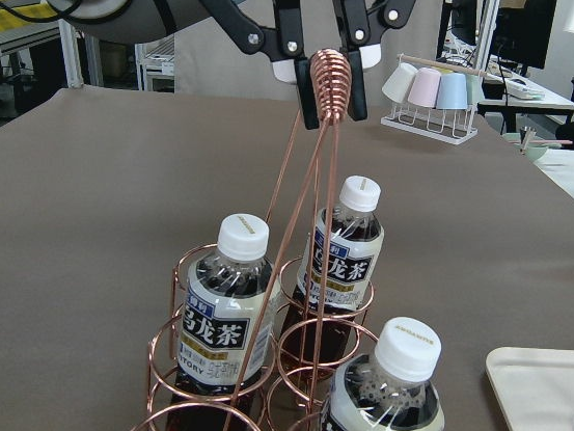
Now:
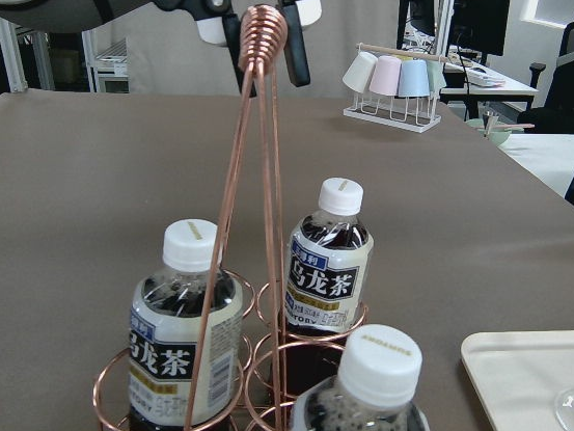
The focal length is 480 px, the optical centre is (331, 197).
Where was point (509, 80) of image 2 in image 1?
[549, 93]
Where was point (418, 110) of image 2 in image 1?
[455, 122]
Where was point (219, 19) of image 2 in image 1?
[292, 61]
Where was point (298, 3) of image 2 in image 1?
[361, 49]
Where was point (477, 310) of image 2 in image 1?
[504, 324]
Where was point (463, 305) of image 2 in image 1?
[490, 319]
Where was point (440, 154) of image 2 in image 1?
[475, 167]
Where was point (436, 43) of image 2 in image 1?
[477, 54]
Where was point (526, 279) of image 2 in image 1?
[554, 298]
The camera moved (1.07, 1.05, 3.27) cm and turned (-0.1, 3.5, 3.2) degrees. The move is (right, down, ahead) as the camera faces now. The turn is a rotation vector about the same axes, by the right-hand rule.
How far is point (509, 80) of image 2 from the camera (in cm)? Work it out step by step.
Match in image 1: (549, 93)
Lens distortion: small
Corrected for the turn = (549, 93) rotated by (0.1, -3.5, -3.2) degrees = (509, 84)
Disparity in y = 84 - 80 = 4 px, too small to triangulate
Depth by eye ~ 231.1 cm
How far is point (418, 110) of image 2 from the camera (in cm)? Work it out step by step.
Match in image 1: (455, 122)
Lens distortion: small
Corrected for the turn = (455, 122) rotated by (0.1, -3.5, -3.2) degrees = (420, 116)
Disparity in y = 116 - 110 = 6 px, too small to triangulate
Depth by eye ~ 131.0 cm
